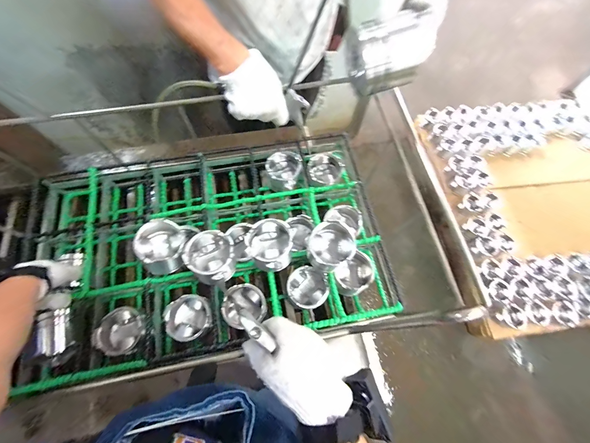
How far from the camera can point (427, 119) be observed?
57.40 inches

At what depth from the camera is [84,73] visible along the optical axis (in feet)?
3.136

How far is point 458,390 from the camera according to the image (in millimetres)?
1270

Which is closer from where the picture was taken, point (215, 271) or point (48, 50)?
point (215, 271)

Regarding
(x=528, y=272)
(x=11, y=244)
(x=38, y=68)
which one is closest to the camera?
(x=11, y=244)

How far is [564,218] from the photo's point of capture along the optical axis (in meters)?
1.281

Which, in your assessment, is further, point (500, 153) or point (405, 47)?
point (500, 153)

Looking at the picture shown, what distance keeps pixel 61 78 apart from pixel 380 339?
5.662 ft

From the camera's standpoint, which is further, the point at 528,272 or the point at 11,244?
the point at 528,272

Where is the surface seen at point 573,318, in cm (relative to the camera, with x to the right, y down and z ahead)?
(114.9, 39.8, 107.1)

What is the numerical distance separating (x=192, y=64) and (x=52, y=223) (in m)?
0.737

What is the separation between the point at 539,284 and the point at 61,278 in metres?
1.659

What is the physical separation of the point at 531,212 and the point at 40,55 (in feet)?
7.123

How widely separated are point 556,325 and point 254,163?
1.383 m

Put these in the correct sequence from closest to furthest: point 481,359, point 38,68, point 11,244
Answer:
point 11,244 → point 38,68 → point 481,359

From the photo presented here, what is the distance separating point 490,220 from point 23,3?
1927 millimetres

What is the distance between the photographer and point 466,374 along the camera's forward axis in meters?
1.290

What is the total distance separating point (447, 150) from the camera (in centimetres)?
137.4

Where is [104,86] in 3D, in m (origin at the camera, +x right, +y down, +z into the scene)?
(-0.724, -0.513, 0.988)

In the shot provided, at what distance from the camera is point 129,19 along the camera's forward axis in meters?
0.883

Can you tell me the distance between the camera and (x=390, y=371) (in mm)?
1221

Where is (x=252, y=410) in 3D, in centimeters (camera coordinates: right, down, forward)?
(-4.1, 18.0, 24.7)

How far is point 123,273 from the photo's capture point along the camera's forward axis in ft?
2.198
